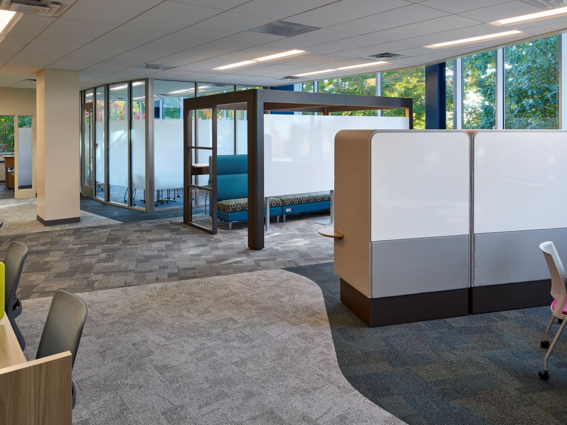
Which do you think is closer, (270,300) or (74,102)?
(270,300)

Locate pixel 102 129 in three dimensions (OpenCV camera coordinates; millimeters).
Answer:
(-4434, -2044, 12035)

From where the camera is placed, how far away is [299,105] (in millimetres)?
8193

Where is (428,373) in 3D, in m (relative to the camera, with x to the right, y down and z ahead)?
(0.96, 1.07, 3.30)

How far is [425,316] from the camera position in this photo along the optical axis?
4288mm

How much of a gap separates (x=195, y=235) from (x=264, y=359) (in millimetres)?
4700

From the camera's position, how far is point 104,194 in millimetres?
12062

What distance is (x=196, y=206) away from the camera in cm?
1085

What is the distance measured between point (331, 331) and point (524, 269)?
6.32 ft

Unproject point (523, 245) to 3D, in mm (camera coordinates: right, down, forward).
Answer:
(2158, 292, 4491)

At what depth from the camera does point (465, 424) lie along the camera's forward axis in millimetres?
2705

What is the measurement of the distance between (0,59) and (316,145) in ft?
16.8

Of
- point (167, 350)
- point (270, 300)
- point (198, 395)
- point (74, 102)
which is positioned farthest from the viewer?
point (74, 102)

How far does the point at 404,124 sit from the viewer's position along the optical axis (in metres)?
9.01

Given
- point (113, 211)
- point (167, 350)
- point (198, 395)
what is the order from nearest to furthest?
point (198, 395)
point (167, 350)
point (113, 211)

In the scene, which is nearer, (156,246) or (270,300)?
(270,300)

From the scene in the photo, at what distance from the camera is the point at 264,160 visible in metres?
7.37

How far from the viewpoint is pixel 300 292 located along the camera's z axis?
16.5ft

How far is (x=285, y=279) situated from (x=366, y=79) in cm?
585

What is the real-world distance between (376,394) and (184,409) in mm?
1146

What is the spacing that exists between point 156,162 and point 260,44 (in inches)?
193

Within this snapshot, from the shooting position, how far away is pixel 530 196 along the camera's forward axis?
14.7ft

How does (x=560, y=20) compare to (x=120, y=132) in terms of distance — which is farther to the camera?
(x=120, y=132)
